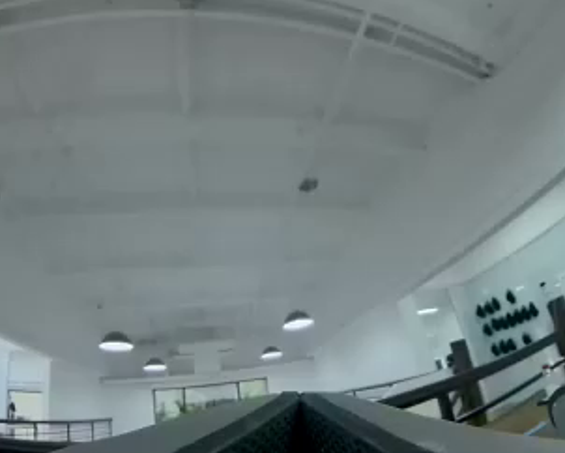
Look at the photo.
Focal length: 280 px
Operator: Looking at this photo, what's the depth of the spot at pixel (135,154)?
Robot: 2.608 meters or so.
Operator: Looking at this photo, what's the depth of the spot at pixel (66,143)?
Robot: 2.297 meters or so.
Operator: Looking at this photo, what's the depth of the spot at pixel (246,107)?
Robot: 2.512 meters or so.
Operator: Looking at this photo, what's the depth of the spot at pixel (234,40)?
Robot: 2.020 meters or so.
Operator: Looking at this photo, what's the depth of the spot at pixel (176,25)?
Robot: 1.836 meters or so.
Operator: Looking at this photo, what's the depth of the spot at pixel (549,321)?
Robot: 3.034 meters or so.
